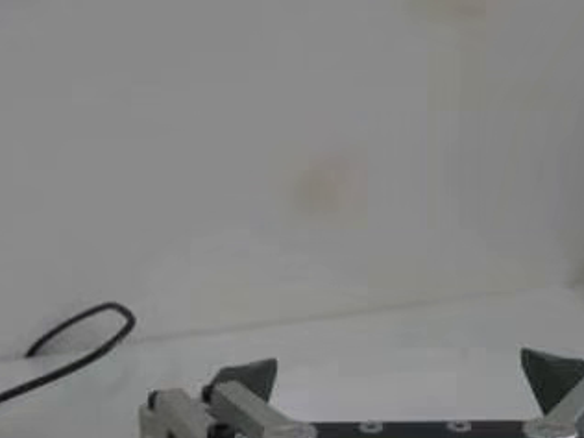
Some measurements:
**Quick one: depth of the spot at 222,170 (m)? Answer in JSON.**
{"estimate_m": 0.623}

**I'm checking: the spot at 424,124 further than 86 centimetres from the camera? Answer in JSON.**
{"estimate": false}

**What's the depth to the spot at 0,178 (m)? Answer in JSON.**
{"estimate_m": 0.629}

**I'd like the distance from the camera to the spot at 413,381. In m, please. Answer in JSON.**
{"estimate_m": 0.468}

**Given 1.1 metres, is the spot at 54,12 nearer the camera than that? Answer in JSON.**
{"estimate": true}

